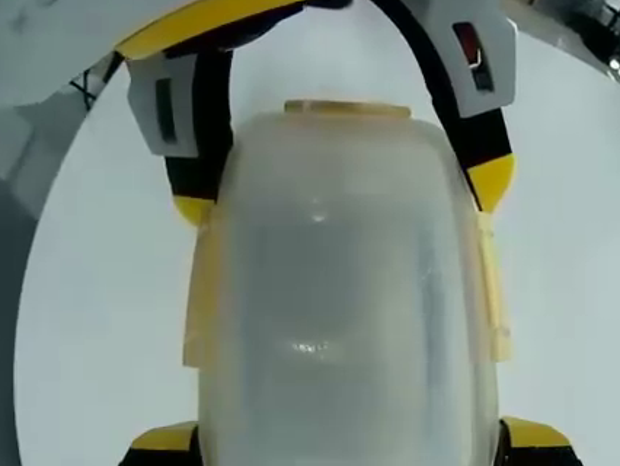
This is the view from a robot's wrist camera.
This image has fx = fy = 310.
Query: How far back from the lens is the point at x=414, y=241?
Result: 0.143 m.
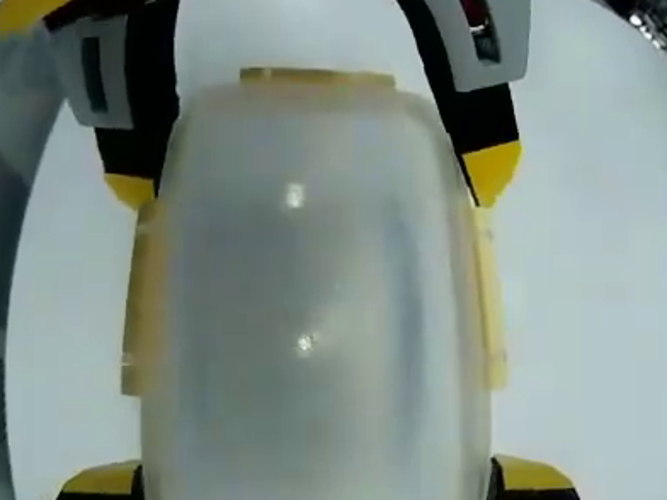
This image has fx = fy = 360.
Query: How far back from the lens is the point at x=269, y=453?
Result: 0.117 m.
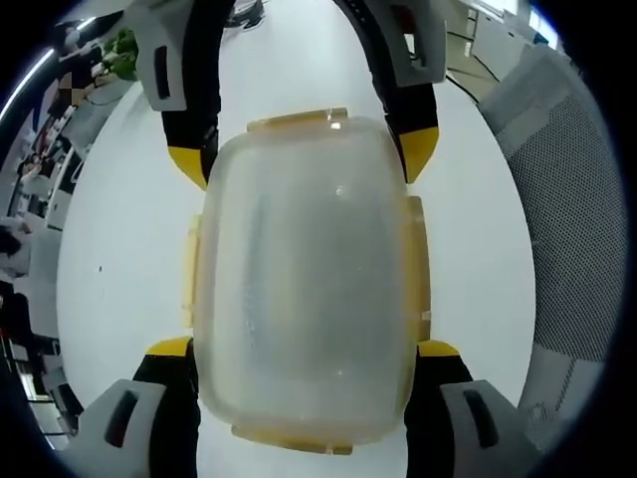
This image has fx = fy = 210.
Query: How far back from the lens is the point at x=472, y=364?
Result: 0.114 m.
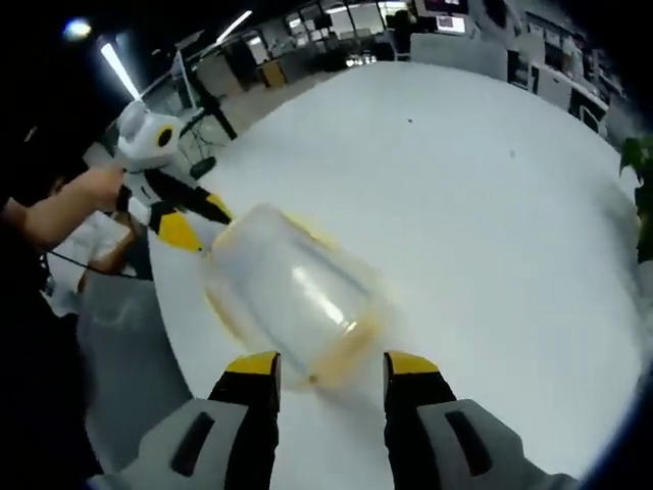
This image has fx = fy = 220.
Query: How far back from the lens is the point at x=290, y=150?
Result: 0.412 m.
